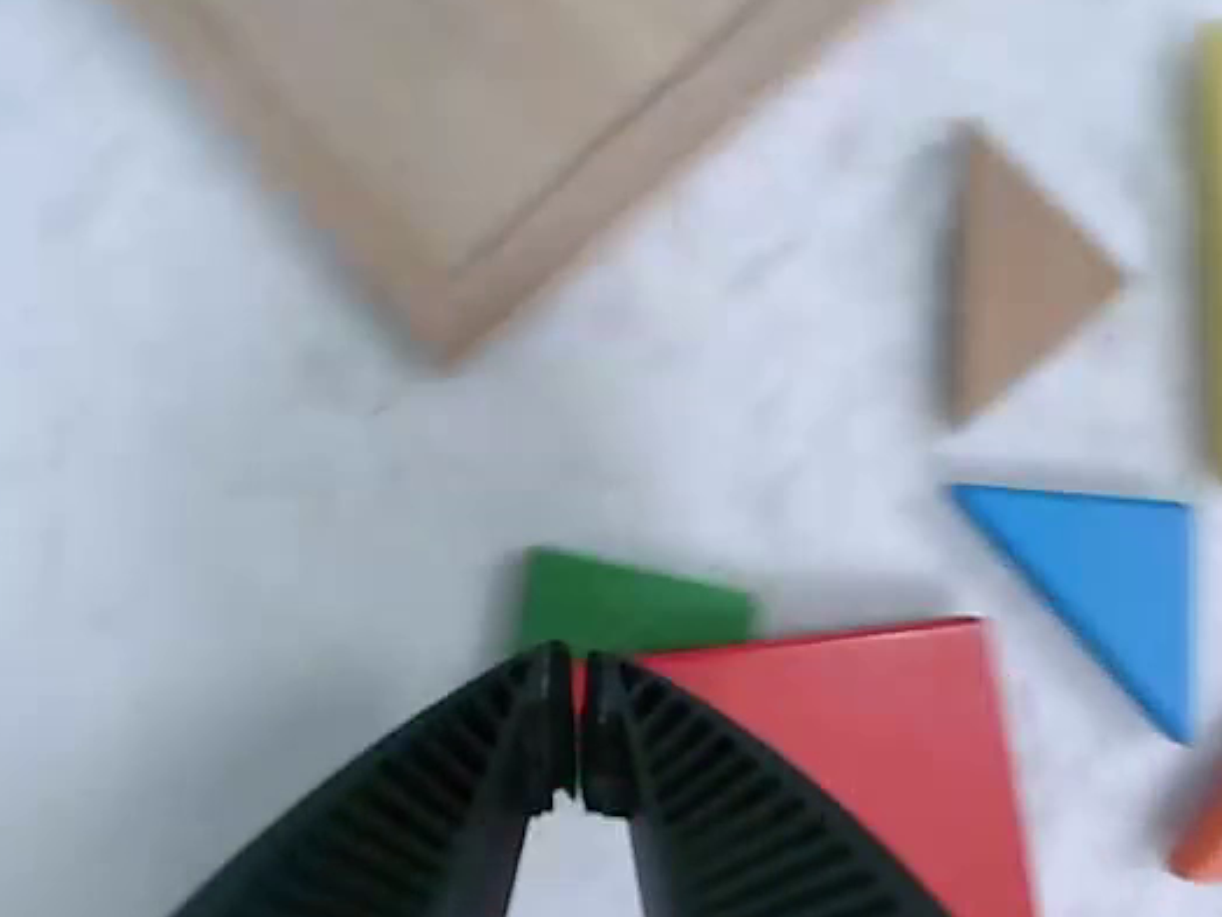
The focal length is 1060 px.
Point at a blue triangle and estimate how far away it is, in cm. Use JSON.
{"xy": [1111, 584], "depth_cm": 16.8}
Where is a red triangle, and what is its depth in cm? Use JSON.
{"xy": [854, 764], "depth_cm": 16.6}
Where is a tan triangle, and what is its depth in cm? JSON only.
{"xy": [1017, 274], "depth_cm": 17.6}
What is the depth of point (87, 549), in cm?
19.6
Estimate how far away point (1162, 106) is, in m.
0.181
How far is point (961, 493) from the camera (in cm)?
17.3
